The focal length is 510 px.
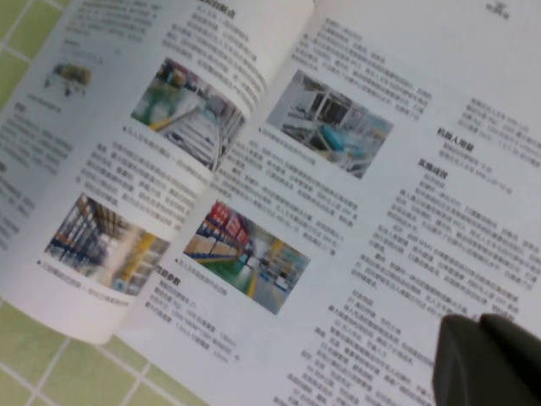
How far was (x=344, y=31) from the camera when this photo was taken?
1.019ft

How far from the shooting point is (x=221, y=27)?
0.850ft

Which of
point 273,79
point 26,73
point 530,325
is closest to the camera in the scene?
point 530,325

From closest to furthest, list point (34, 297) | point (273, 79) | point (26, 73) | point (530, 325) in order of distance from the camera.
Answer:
point (34, 297) < point (530, 325) < point (273, 79) < point (26, 73)

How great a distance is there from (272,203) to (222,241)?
0.036m

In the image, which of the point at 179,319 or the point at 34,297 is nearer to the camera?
the point at 34,297

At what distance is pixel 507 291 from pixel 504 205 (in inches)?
1.80

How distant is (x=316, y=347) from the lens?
0.277 meters

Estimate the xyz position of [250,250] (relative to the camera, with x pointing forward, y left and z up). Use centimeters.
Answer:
(29.2, 1.1, -2.7)

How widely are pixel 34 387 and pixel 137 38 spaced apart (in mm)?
203

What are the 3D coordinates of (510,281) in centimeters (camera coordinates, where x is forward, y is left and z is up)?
(27.2, -12.6, -4.2)

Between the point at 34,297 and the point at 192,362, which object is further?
the point at 192,362

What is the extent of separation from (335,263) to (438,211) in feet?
0.206

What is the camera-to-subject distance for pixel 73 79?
0.283 meters

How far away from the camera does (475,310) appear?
0.890ft

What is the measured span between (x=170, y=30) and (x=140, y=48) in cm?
1.8

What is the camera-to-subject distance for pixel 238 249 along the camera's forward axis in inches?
11.52

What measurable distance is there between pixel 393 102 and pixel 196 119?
0.116m

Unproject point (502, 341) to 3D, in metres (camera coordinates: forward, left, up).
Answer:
(0.096, -0.043, -0.026)

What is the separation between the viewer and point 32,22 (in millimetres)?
339

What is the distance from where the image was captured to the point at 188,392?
0.925ft

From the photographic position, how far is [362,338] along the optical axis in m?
0.275

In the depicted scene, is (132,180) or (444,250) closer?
(132,180)
